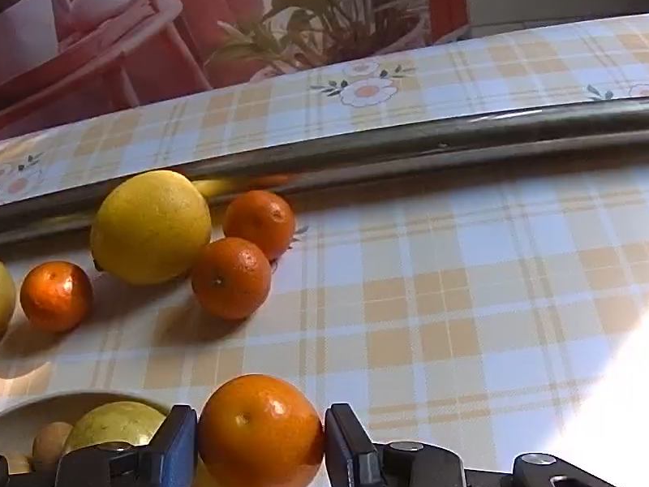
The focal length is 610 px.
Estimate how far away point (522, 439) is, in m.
0.215
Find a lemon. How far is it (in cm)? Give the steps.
Position in the image: (151, 228)
Opposite edges: (118, 277), (185, 177)
Size in pixels = sqrt((185 - 118)^2 + (277 - 177)^2) = 120 px
Actual size ≈ 6.1 cm
Distance = focal length * actual size / size in pixels = 610 * 6.1 / 120 = 31.0 cm
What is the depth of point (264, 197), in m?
0.302
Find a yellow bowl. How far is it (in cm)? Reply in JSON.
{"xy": [11, 429], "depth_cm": 25.6}
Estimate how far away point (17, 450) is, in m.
0.255
